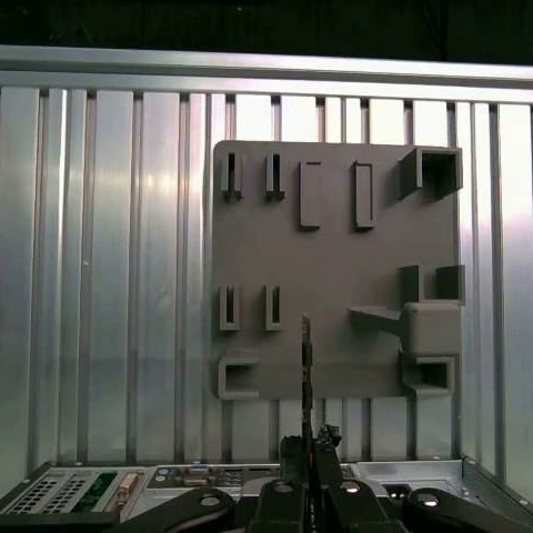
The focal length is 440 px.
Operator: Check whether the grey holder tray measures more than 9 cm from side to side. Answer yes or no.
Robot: yes
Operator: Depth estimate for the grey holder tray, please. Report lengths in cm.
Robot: 37.4
